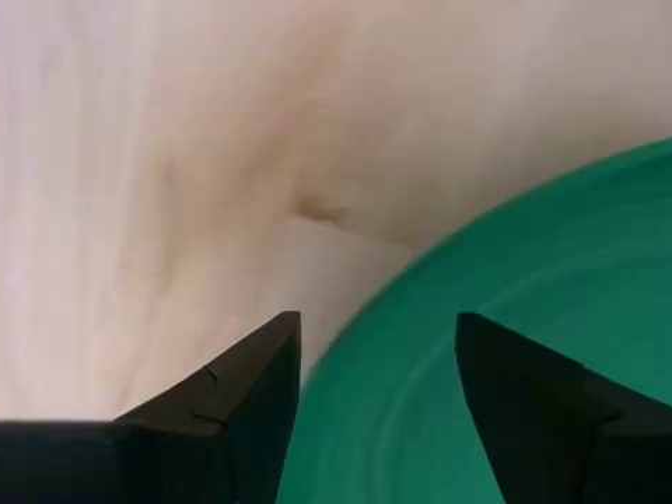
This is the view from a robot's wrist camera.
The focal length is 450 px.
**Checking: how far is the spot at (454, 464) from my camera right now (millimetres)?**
Looks like 149 millimetres.

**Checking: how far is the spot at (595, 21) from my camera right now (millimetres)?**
Looks like 116 millimetres.

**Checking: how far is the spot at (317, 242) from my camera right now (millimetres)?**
Looks like 132 millimetres.

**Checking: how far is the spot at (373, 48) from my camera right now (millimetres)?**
Looks like 115 millimetres.

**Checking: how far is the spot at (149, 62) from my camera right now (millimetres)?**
Looks like 113 millimetres.

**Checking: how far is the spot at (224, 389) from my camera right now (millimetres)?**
Looks like 67 millimetres.

